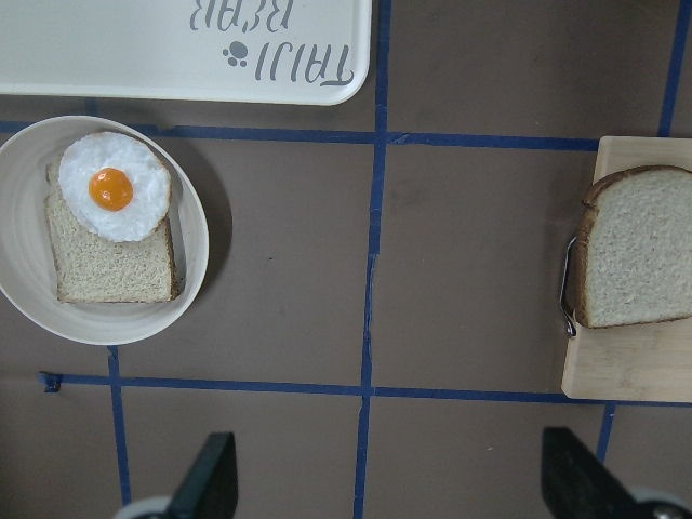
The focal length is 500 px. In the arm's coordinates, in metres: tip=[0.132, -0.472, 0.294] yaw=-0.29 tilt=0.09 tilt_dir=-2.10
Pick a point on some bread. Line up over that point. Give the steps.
Bread: pixel (633, 248)
Spot straight below the gripper: (368, 258)
Gap right in the image ≈ 0.220 m
Gap up in the image ≈ 0.010 m
Image right, in the arm's axes = (cos(yaw), sin(yaw)) = (cos(-0.29), sin(-0.29)) = (0.958, -0.286)
Image up, in the arm's axes = (-sin(yaw), cos(yaw)) = (0.286, 0.958)
Move = gap right × image right + gap up × image up = 0.220 × (0.958, -0.286) + 0.010 × (0.286, 0.958) = (0.214, -0.053) m
New position = tip + move = (0.132, -0.472) + (0.214, -0.053) = (0.346, -0.525) m
Length of the move = √(0.214² + (-0.053)²) = 0.220 m
Lined up before the move (within 0.02 m)? 0.220 ≥ 0.02, so no
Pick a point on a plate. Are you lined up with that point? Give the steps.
Plate: pixel (27, 270)
Spot straight below the gripper: (368, 258)
Gap right in the image ≈ -0.306 m
Gap up in the image ≈ -0.005 m
Image right, in the arm's axes = (cos(yaw), sin(yaw)) = (cos(-0.29), sin(-0.29)) = (0.958, -0.286)
Image up, in the arm's axes = (-sin(yaw), cos(yaw)) = (0.286, 0.958)
Move = gap right × image right + gap up × image up = -0.306 × (0.958, -0.286) + (-0.005) × (0.286, 0.958) = (-0.295, 0.083) m
New position = tip + move = (0.132, -0.472) + (-0.295, 0.083) = (-0.163, -0.389) m
Length of the move = √((-0.295)² + 0.083²) = 0.306 m
Lined up (within 0.02 m)? 0.306 ≥ 0.02, so no
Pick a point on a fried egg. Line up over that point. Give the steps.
Fried egg: pixel (114, 181)
Spot straight below the gripper: (368, 258)
Gap right in the image ≈ -0.207 m
Gap up in the image ≈ 0.074 m
Image right, in the arm's axes = (cos(yaw), sin(yaw)) = (cos(-0.29), sin(-0.29)) = (0.958, -0.286)
Image up, in the arm's axes = (-sin(yaw), cos(yaw)) = (0.286, 0.958)
Move = gap right × image right + gap up × image up = -0.207 × (0.958, -0.286) + 0.074 × (0.286, 0.958) = (-0.177, 0.130) m
New position = tip + move = (0.132, -0.472) + (-0.177, 0.130) = (-0.045, -0.342) m
Length of the move = √((-0.177)² + 0.130²) = 0.220 m
Lined up before the move (within 0.02 m)? 0.220 ≥ 0.02, so no
